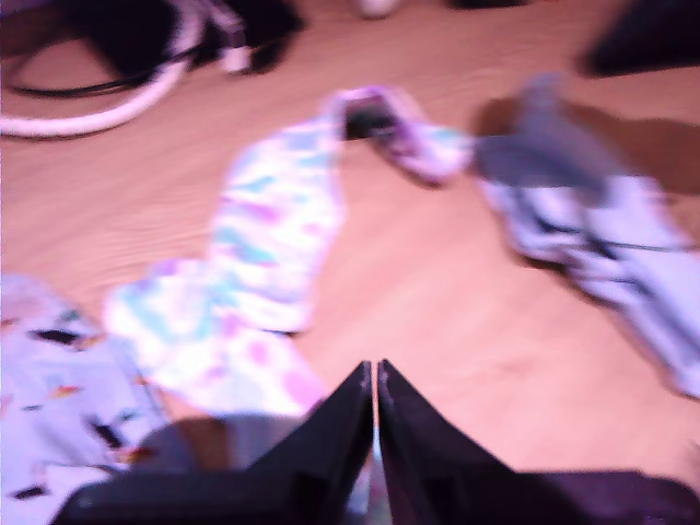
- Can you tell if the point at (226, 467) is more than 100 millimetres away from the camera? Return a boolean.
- true
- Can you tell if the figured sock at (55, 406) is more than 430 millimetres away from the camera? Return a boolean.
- false
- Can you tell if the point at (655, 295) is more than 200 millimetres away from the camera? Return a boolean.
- true
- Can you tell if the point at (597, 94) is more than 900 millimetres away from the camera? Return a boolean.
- false
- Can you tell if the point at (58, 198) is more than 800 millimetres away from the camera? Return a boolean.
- false
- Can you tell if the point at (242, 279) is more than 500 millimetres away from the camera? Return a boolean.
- false
